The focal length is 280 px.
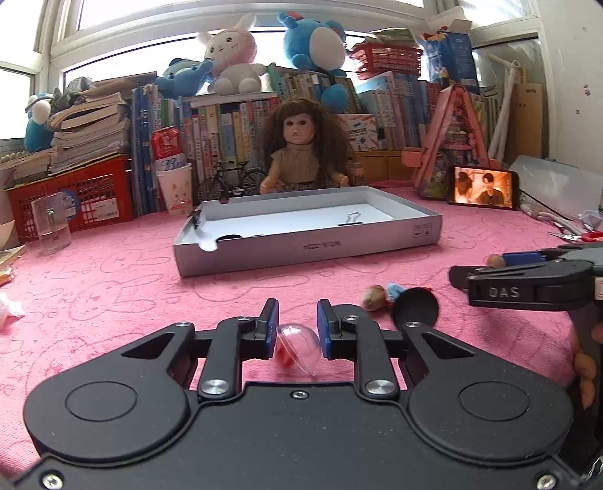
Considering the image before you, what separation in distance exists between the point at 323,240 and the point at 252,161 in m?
0.436

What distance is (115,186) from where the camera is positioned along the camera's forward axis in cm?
52.3

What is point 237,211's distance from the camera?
48.3cm

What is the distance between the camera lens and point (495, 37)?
0.598 meters

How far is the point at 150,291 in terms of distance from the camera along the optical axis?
0.244 metres

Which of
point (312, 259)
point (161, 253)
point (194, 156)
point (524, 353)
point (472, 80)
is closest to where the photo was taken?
point (524, 353)

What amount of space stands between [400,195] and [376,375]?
0.583 metres

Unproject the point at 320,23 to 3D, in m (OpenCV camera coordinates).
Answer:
(0.059, -0.603, 0.621)

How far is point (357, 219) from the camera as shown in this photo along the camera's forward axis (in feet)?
1.413

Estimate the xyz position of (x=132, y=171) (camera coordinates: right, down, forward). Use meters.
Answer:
(-0.382, -0.152, 0.550)

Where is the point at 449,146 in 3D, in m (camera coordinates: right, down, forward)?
(0.315, -0.191, 0.511)

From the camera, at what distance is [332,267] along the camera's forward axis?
277 millimetres

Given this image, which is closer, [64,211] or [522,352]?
[522,352]

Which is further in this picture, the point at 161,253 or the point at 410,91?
the point at 410,91

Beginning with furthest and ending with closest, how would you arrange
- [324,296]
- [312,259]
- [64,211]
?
[64,211], [312,259], [324,296]

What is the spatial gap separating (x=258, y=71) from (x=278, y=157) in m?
0.272

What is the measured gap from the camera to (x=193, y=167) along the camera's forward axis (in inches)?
24.38

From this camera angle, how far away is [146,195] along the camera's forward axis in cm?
57.6

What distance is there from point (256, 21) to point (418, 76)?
20.54 inches

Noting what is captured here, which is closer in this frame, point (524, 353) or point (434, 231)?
point (524, 353)

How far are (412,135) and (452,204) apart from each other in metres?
0.339

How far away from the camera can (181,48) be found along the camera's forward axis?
66.7cm

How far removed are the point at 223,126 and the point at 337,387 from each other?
66.7 centimetres
